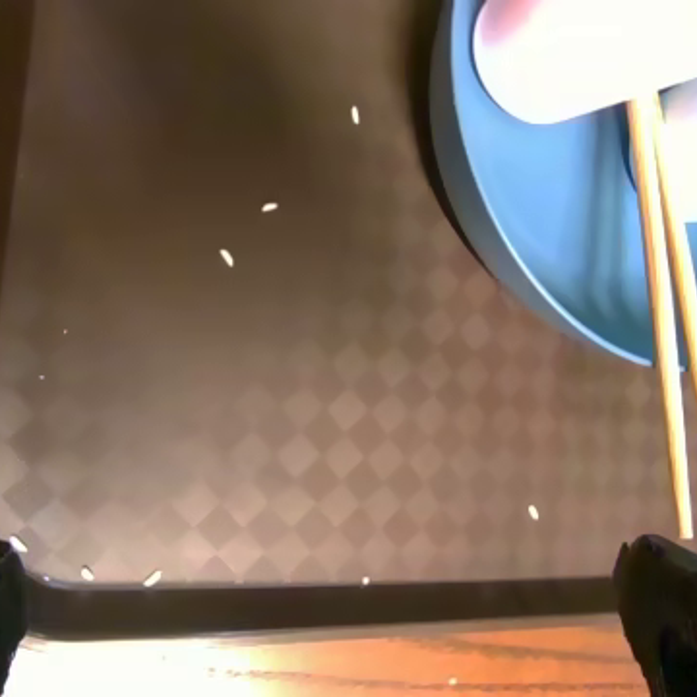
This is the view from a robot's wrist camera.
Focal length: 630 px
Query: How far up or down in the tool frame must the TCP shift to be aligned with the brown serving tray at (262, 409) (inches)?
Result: Down: 1.8 inches.
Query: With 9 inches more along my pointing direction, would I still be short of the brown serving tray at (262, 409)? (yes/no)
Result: No.
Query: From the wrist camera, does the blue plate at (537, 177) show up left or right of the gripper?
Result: Right.
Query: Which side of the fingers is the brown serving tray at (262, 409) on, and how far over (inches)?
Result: Left: 0.7 inches.
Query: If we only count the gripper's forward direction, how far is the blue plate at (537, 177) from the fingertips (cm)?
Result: 19.9 centimeters.
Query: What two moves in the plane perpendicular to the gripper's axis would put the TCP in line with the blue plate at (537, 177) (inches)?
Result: Right: 3.7 inches, then up: 0.8 inches.
